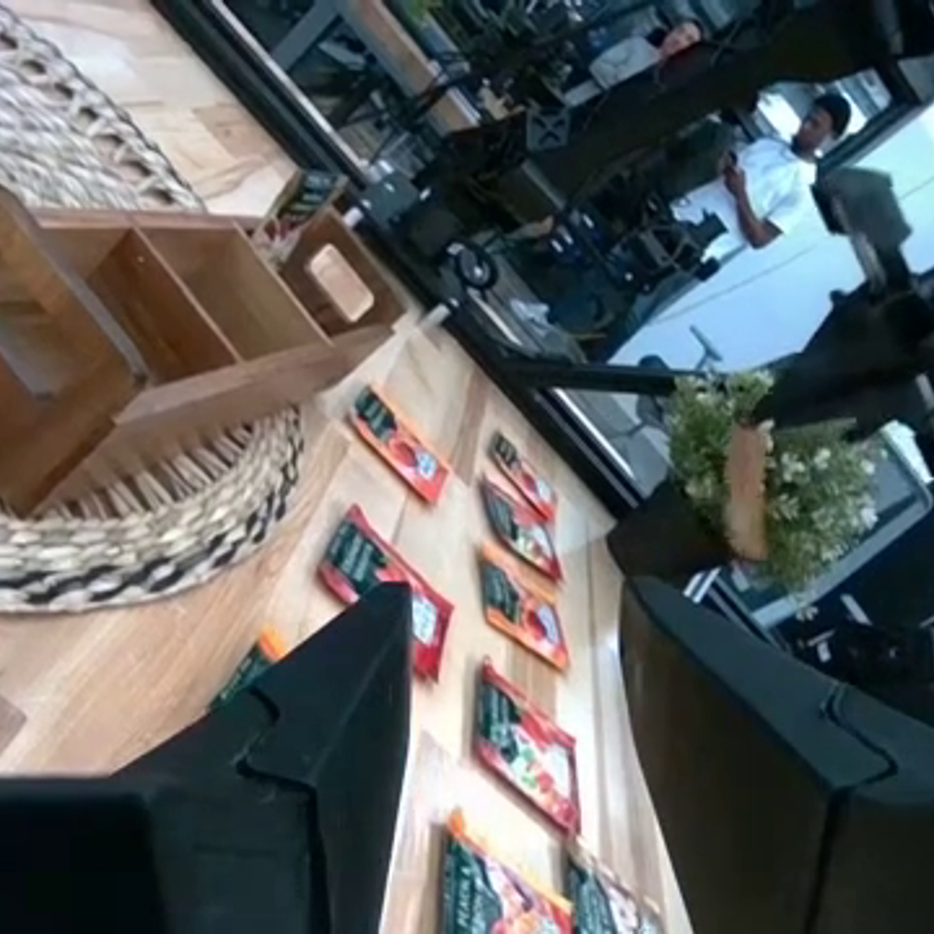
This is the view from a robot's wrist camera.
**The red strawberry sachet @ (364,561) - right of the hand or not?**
No

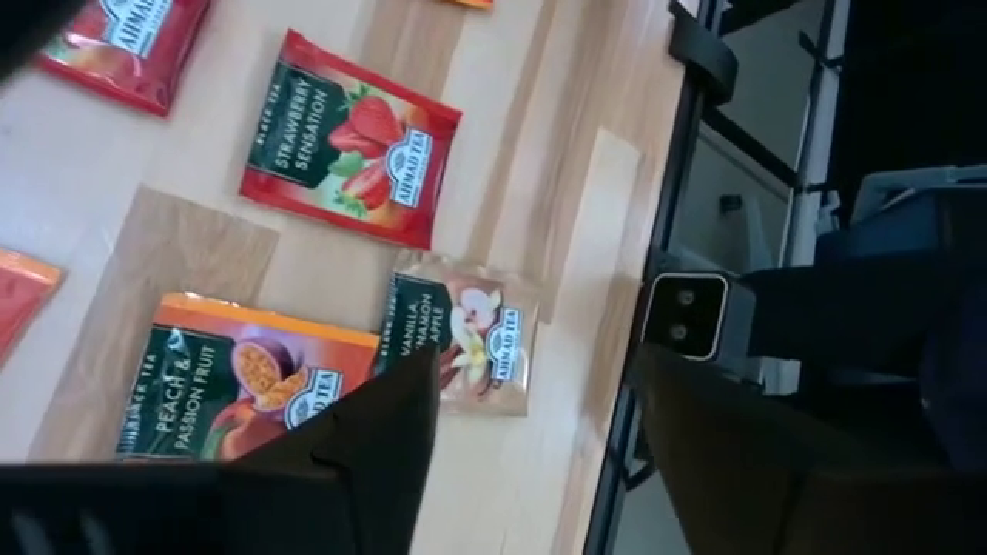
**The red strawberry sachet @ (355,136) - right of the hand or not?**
No

